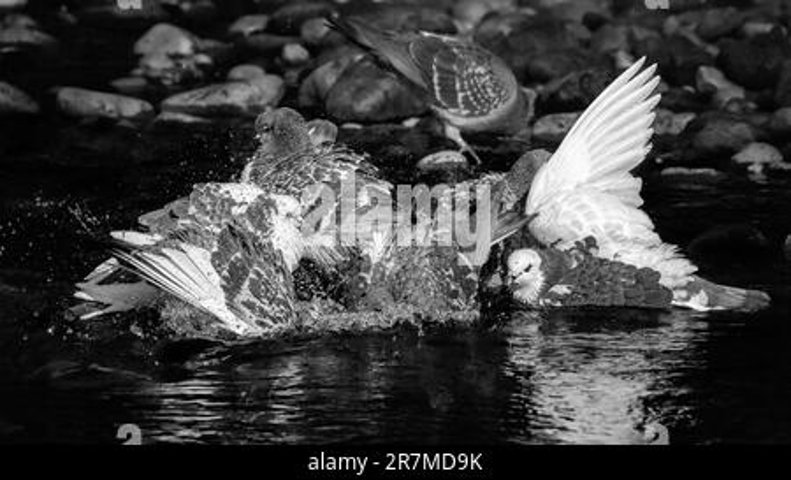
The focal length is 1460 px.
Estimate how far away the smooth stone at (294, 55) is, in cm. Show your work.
Opposite edges: (281, 55), (310, 55)
Actual span: about 29.8 cm
Apparent span = 310 - 281 = 29 px
Depth = focal length * actual span / apparent span = 1460 * 29.8 / 29 = 1500.3 cm
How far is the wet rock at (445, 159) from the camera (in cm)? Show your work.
Opposite edges: (416, 163), (467, 160)
Actual span: about 38.9 cm
Apparent span = sqrt((467 - 416)^2 + (163 - 160)^2) = 51 px
Depth = focal length * actual span / apparent span = 1460 * 38.9 / 51 = 1113.6 cm
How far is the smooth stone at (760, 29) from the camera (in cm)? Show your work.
Opposite edges: (741, 27), (775, 27)
Actual span: about 32.3 cm
Apparent span = 775 - 741 = 34 px
Depth = focal length * actual span / apparent span = 1460 * 32.3 / 34 = 1387.0 cm
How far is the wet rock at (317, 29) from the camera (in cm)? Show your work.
Opposite edges: (299, 30), (331, 30)
Actual span: about 33.8 cm
Apparent span = 331 - 299 = 32 px
Depth = focal length * actual span / apparent span = 1460 * 33.8 / 32 = 1542.1 cm
